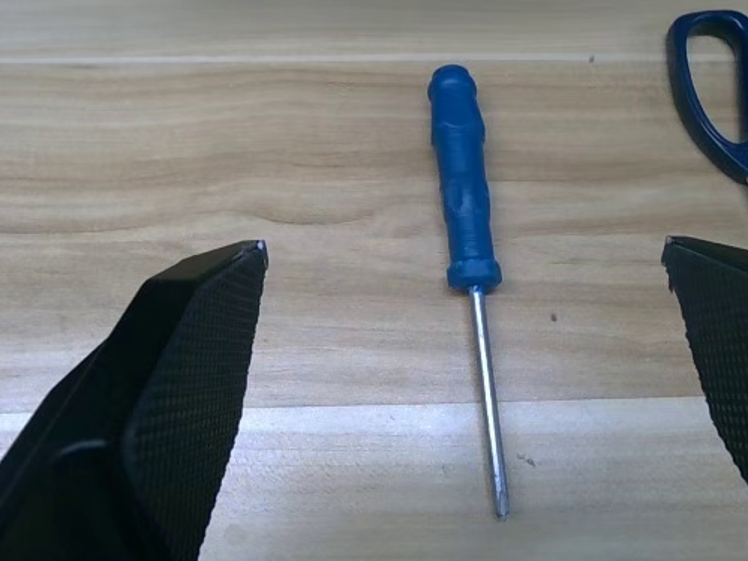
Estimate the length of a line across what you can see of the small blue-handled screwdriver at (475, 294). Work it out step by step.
True size ≈ 15.8 cm
Edge pixels: (450, 66), (501, 517)
Size in the image = √((501 − 450)² + (517 − 66)²) = 454 px
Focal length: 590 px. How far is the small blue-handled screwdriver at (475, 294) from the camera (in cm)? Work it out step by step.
Depth = focal length × true size ÷ size in the image = 590 × 15.8 ÷ 454 = 20.5 cm
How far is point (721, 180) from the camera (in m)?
0.23
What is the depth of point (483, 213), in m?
0.21
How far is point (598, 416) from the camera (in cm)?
19.5
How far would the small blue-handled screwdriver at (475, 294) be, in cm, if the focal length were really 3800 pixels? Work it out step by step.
Depth = focal length × true size ÷ size in the image = 3800 × 15.8 ÷ 454 = 132.2 cm
